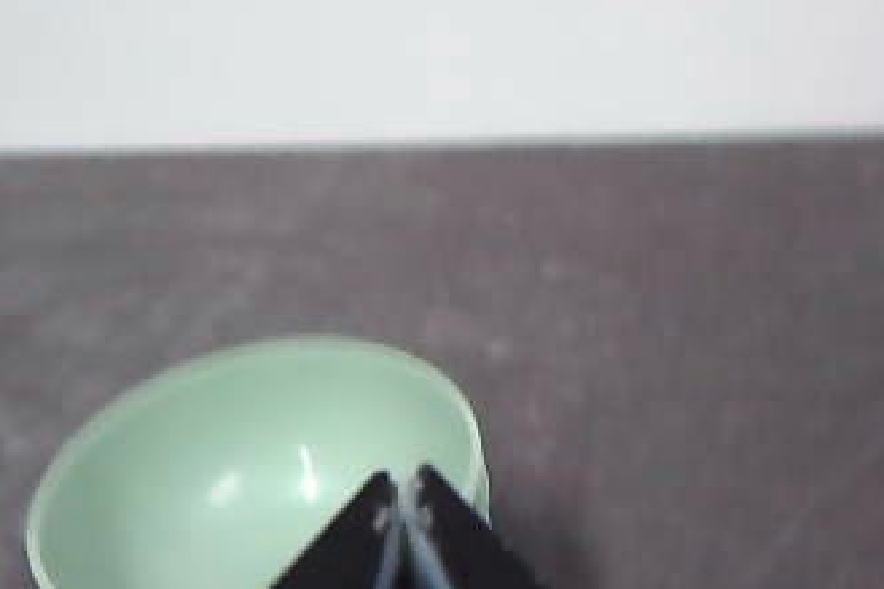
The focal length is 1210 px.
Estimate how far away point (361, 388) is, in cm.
41.8
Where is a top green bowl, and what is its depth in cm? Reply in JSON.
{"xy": [202, 480], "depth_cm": 43.0}
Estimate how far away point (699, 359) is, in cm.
55.4
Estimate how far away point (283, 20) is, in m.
0.81
